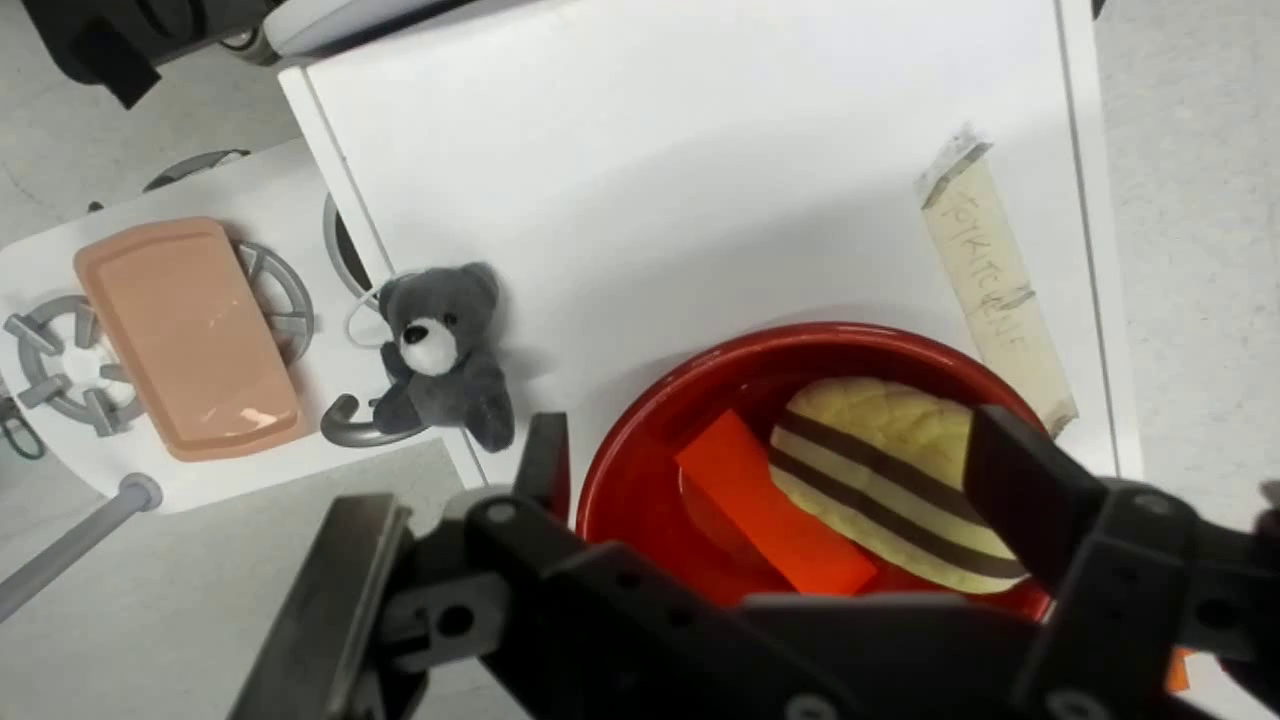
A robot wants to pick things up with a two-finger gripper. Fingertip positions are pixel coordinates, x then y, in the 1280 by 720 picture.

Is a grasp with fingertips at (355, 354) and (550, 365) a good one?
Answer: Yes

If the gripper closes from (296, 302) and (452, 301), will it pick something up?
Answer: No

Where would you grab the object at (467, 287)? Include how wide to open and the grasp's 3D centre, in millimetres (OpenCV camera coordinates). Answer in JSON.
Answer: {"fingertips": [[350, 289], [532, 451]], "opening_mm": 88, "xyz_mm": [-71, 5, 270]}

